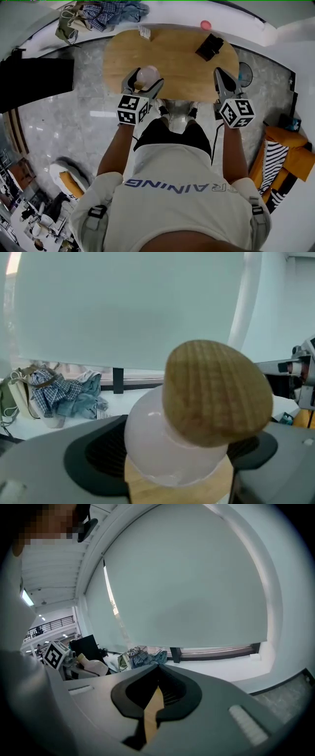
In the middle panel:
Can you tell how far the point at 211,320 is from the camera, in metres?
Roughly 0.713 metres
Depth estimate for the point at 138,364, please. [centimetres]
Roughly 77.0 centimetres
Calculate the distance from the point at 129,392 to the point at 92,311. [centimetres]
Roughly 65.4 centimetres
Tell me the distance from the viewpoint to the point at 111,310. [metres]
Roughly 0.541 metres
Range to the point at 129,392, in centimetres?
Roughly 92.5 centimetres
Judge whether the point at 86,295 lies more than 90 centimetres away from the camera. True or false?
False
